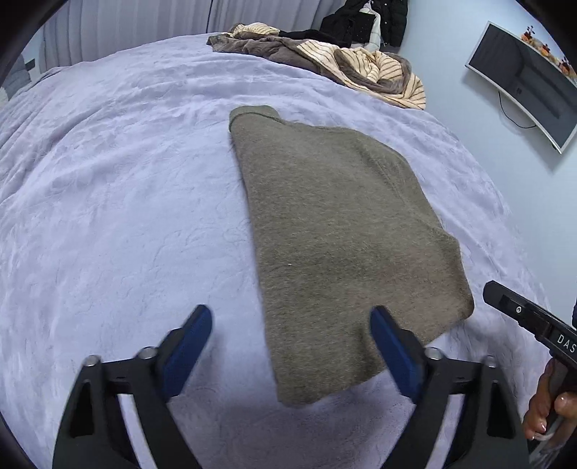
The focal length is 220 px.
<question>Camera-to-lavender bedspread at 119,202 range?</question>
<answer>Approx. 183 mm</answer>
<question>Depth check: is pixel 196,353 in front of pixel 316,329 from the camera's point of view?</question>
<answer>Yes</answer>
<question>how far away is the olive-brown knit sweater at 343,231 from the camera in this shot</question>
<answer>Approx. 158 mm</answer>
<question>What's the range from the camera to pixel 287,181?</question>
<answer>Approx. 167 mm</answer>
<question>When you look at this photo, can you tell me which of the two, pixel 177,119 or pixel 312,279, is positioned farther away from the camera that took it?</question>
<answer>Pixel 177,119</answer>
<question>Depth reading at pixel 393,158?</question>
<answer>Approx. 248 mm</answer>
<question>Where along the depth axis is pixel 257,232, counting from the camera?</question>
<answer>Approx. 153 mm</answer>
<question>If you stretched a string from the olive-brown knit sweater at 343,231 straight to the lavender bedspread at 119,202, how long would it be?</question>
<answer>Approx. 225 mm</answer>
